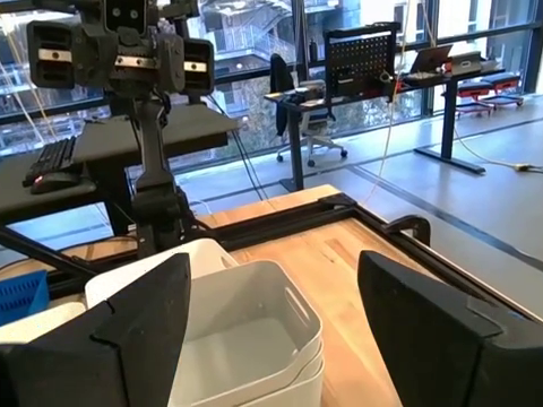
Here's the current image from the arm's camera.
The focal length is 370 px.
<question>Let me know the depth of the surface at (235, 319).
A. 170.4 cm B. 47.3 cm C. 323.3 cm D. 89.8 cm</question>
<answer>B</answer>
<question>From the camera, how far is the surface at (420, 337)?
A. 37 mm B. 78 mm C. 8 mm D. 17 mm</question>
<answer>B</answer>
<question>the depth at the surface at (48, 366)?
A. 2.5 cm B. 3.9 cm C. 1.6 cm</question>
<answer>B</answer>
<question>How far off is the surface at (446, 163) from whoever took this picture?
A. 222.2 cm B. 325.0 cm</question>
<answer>B</answer>
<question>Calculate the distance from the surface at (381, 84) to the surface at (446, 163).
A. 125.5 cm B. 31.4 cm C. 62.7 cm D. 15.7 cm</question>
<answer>A</answer>
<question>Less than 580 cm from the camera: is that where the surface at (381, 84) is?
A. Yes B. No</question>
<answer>A</answer>
